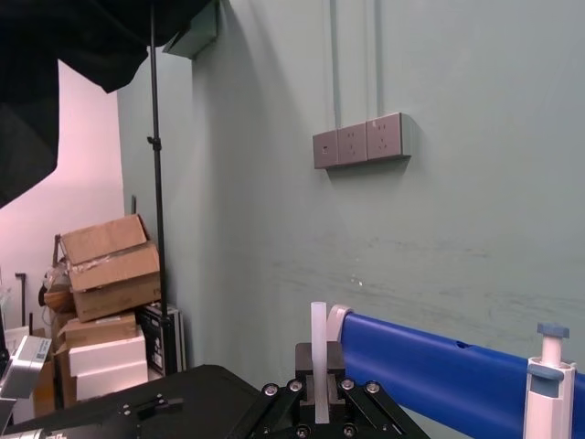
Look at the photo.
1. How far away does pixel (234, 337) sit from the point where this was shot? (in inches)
54.2 inches
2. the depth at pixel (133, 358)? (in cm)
160.7 centimeters
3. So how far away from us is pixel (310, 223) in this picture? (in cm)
100.0 centimeters
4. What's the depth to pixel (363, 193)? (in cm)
84.9 centimeters
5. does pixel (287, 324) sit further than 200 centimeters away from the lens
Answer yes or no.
no
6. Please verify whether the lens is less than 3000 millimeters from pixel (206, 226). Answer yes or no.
yes
